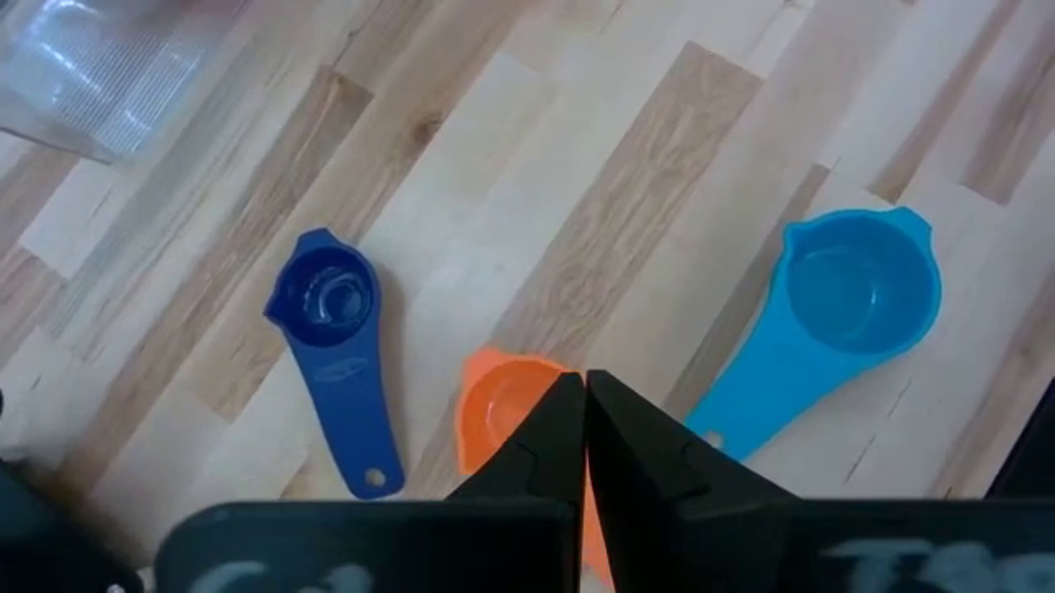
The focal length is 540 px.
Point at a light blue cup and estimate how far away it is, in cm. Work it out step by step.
Location: (854, 287)
Opposite edges: (780, 428), (894, 209)
Span in the image = sqrt((894 - 780)^2 + (428 - 209)^2) = 247 px
Actual span: about 10.9 cm
Distance from the camera = focal length * actual span / span in the image = 540 * 10.9 / 247 = 23.8 cm
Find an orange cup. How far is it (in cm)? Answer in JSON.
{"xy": [506, 379], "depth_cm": 24.7}
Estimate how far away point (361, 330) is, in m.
0.261
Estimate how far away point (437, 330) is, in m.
0.280
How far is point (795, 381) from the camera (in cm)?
22.8
